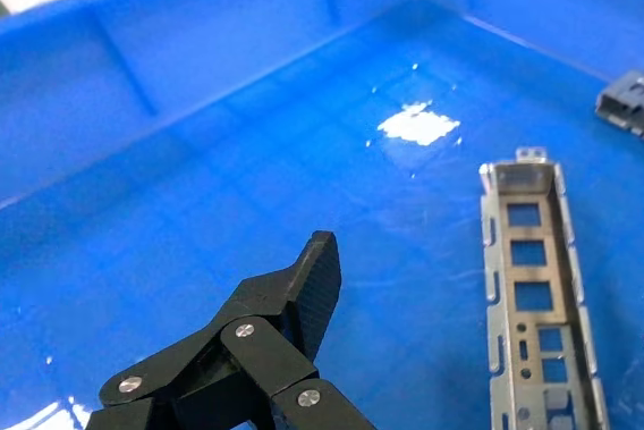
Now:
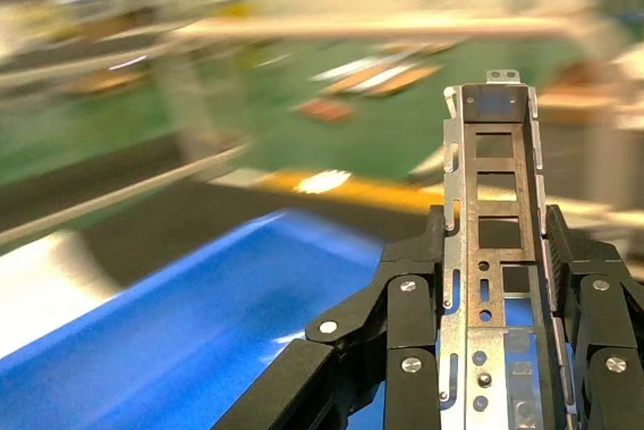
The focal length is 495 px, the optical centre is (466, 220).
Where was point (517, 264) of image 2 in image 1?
moved
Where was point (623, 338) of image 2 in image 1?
on the gripper
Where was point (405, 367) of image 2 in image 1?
on the gripper
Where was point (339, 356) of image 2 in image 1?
on the gripper
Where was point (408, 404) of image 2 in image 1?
on the gripper
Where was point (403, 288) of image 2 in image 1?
on the gripper
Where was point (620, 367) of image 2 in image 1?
on the gripper
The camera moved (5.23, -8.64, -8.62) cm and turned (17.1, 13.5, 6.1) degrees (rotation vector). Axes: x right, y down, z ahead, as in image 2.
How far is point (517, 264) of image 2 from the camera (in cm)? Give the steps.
In image 1: it moved, so can't triangulate
Depth ~ 15.3 cm
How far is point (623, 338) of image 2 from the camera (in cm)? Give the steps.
In image 1: it moves with the camera, so can't triangulate
Depth ~ 10.2 cm
